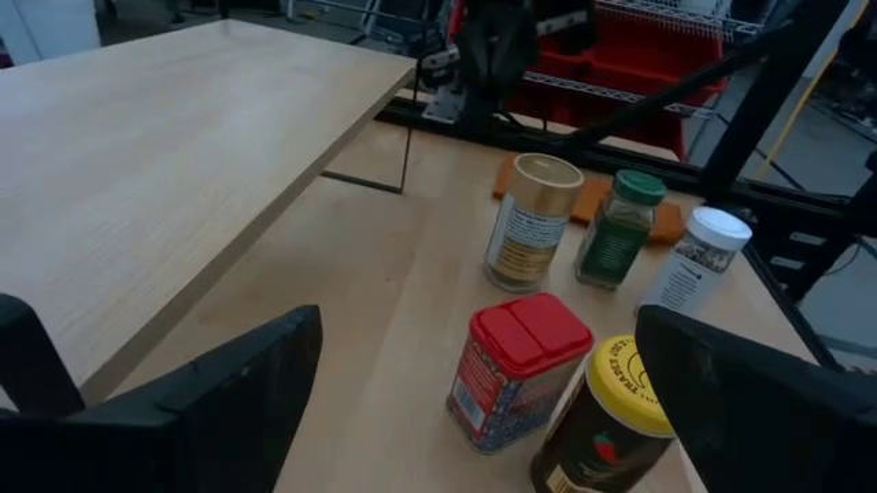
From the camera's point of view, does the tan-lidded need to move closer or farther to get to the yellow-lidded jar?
closer

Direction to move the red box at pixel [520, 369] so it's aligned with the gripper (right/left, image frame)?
left

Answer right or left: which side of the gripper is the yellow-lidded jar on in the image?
right

